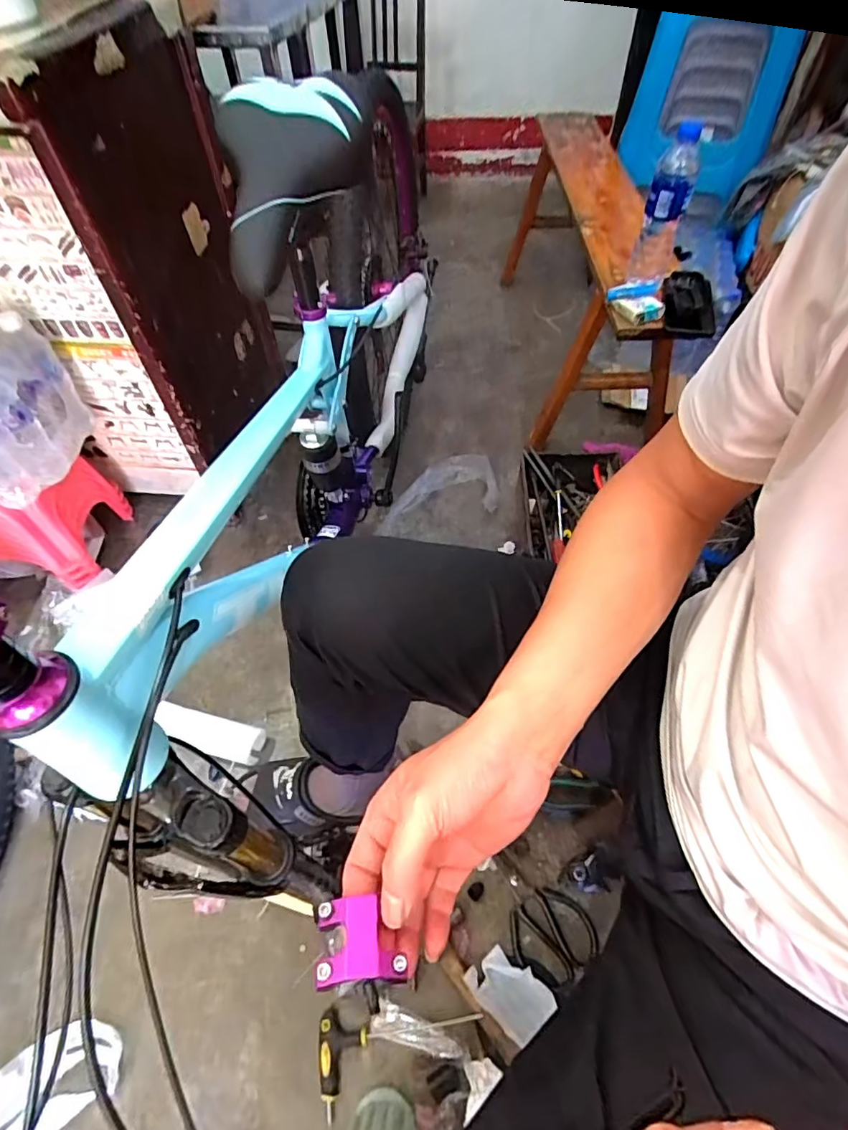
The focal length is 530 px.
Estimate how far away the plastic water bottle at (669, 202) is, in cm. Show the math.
Edge pixels: (694, 120), (640, 284)
Real span ≈ 28.4 cm
Apparent span = sqrt((694 - 640)^2 + (284 - 120)^2) = 173 px
Distance from the camera = focal length * real span / apparent span = 530 * 28.4 / 173 = 87.0 cm
